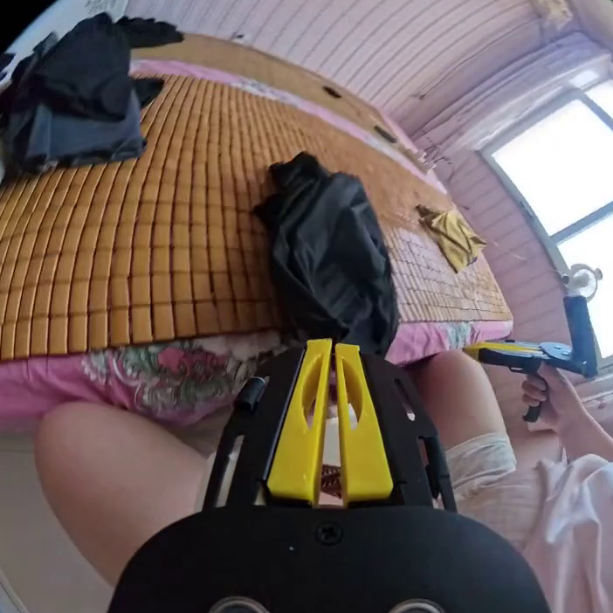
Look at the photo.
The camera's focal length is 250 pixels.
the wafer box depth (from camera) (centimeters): wafer box not visible
the spot at (497, 387) z distance from camera (centimeters): 142
the spot at (228, 455) or the spot at (481, 410) farther away: spot at (481, 410)
camera depth of the yellow garment (centimeters): 75
deeper of the spot at (453, 320) and the bed seen at (178, 227): spot at (453, 320)
